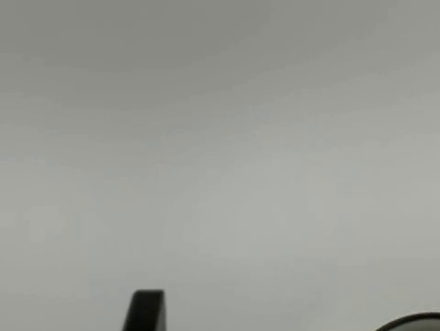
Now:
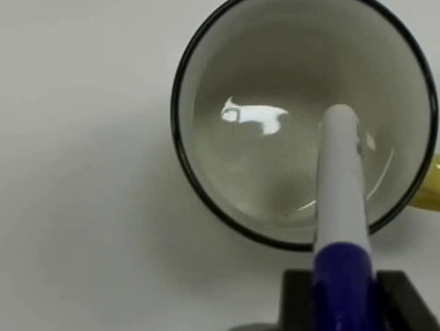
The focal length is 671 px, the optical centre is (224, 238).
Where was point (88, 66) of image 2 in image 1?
out of view
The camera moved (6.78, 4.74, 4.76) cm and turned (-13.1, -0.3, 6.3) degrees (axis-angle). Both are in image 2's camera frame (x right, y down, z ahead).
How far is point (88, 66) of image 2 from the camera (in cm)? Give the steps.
Same point in image 1: out of view, so can't triangulate
Depth by eye ≈ 31.6 cm
